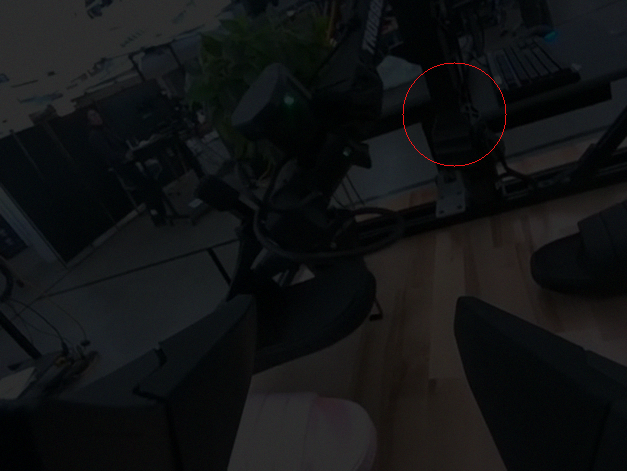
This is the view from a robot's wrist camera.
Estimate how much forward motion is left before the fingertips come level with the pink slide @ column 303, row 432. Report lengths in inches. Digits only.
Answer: 7.7
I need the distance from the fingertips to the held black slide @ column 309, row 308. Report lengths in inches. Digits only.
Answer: 11.7
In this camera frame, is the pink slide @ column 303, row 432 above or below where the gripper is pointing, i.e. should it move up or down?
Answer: down
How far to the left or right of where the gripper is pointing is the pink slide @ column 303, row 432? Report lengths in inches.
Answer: left by 0.9
